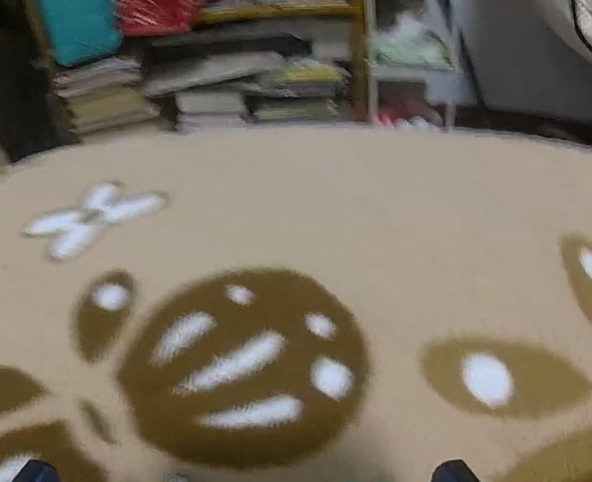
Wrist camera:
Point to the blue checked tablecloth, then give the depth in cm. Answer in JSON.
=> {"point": null, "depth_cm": null}
What depth would a depth sensor at the camera report for point (x=187, y=181) (cm)? Answer in JSON.
=> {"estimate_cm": 33.5}
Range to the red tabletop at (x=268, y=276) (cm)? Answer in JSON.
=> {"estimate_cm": null}
Depth to the carpet at (x=396, y=258), please. (in cm) Answer in JSON.
=> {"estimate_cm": 26.0}
